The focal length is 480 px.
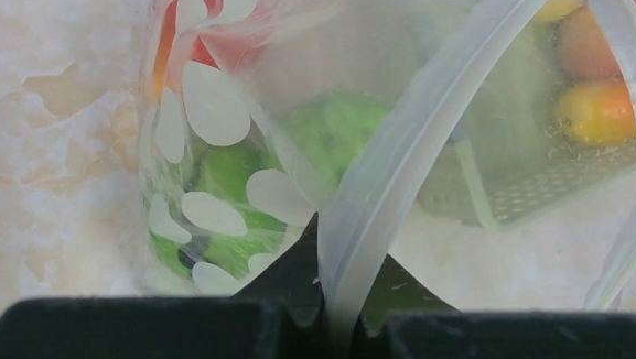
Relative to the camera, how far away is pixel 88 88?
29.0 centimetres

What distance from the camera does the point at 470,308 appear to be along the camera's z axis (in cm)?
38.3

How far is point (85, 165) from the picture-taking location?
11.35 inches

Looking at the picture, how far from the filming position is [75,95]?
11.31 inches

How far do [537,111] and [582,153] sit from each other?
0.051 m

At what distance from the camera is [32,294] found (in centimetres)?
27.7

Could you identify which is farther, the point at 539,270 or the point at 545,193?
the point at 539,270

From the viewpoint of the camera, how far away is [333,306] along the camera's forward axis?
3.18 inches

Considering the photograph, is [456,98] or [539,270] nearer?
[456,98]

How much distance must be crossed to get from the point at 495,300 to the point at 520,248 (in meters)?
0.050

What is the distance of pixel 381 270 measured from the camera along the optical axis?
0.298 feet

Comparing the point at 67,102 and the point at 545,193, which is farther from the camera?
the point at 545,193

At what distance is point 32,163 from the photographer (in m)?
0.279

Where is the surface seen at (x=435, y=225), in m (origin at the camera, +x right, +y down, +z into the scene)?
(0.093, 0.036, 0.375)

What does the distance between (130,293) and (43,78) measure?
137 millimetres

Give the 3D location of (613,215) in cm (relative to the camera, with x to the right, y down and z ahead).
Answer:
(28.6, 3.5, 44.7)

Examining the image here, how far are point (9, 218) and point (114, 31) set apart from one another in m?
0.125
